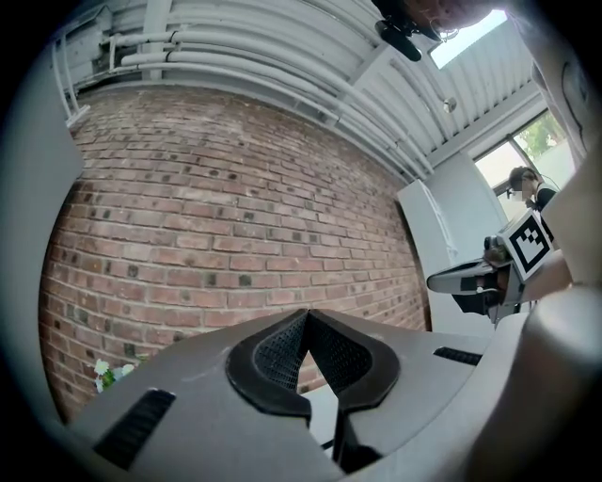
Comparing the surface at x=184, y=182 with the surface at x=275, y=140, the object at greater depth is the surface at x=275, y=140.
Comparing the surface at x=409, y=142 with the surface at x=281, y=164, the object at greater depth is the surface at x=409, y=142.
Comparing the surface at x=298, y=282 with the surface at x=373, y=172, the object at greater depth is the surface at x=373, y=172.
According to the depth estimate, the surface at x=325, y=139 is 104.0 cm from the camera.
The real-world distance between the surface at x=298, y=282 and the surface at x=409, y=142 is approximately 188.7 cm.
